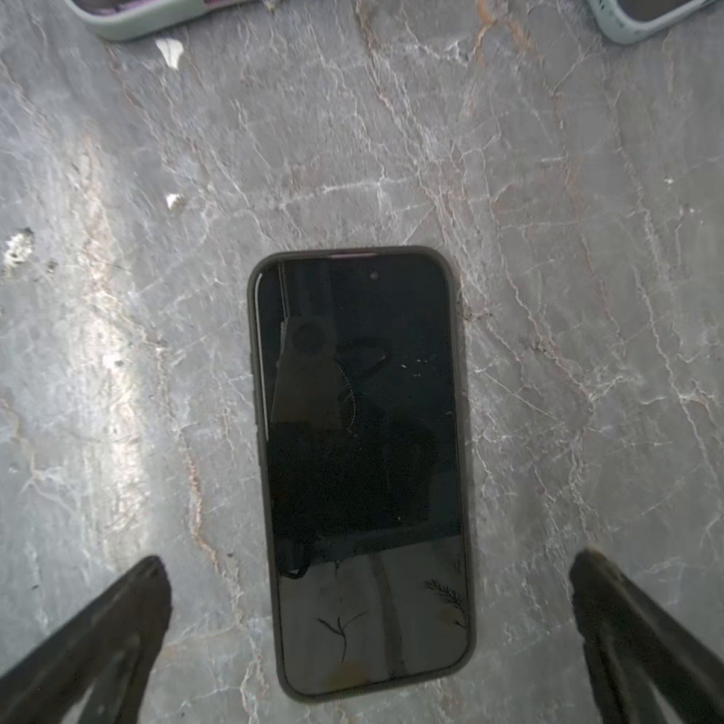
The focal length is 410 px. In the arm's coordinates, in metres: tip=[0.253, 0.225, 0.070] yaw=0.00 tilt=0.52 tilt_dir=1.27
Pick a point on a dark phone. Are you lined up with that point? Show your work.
Dark phone: pixel (355, 338)
Spot straight below the gripper: (336, 496)
Gap right in the image ≈ 0.007 m
Gap up in the image ≈ 0.055 m
Image right, in the arm's axes = (cos(yaw), sin(yaw)) = (cos(0.00), sin(0.00)) = (1.000, 0.000)
Image up, in the arm's axes = (-sin(yaw), cos(yaw)) = (0.000, 1.000)
Move = gap right × image right + gap up × image up = 0.007 × (1.000, 0.000) + 0.055 × (0.000, 1.000) = (0.007, 0.055) m
New position = tip + move = (0.253, 0.225) + (0.007, 0.055) = (0.260, 0.280) m
Distance to move = √(0.007² + 0.055²) = 0.055 m
Lined up (within 0.02 m)? 0.055 ≥ 0.02, so no
